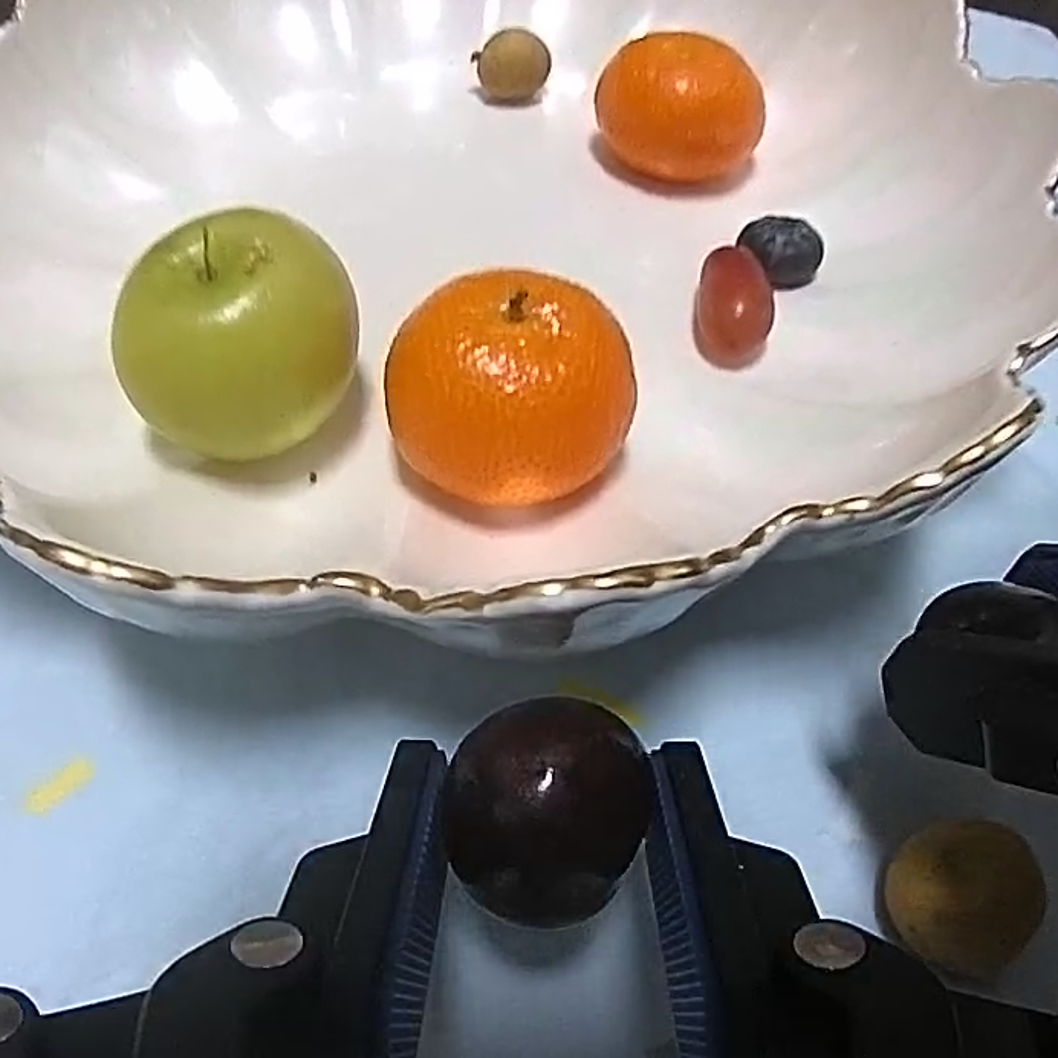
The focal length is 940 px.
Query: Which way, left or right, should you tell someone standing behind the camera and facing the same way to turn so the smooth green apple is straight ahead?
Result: Left.
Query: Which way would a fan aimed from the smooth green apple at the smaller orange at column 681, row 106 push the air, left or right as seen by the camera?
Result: Right.
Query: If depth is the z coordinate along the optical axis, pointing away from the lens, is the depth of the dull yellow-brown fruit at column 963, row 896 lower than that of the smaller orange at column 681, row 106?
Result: Yes.
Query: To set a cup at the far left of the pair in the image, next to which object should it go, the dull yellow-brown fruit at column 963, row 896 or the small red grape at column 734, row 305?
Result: The small red grape.
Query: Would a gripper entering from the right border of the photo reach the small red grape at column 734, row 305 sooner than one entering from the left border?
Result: Yes.
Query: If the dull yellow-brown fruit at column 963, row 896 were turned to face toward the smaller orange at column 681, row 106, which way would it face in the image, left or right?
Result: Left.
